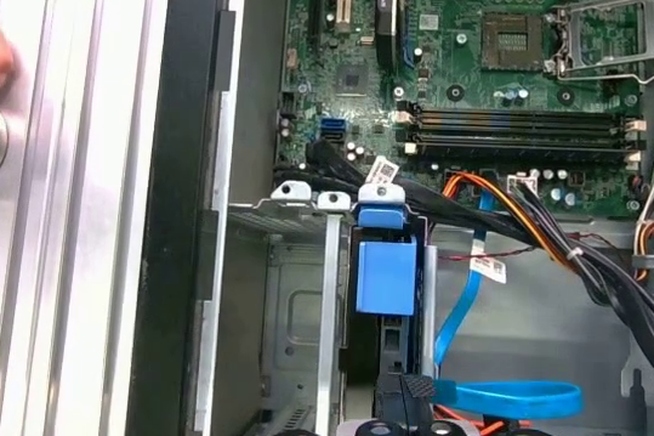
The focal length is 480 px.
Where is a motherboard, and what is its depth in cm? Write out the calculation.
Pixel: (431, 43)
Edges: (284, 66), (633, 66)
Apparent size = 633 - 284 = 349 px
Real size ≈ 23.4 cm
Depth = focal length * real size / apparent size = 480 * 23.4 / 349 = 32.2 cm
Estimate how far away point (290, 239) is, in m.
0.333
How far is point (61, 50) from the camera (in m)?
0.368
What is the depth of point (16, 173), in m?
0.357
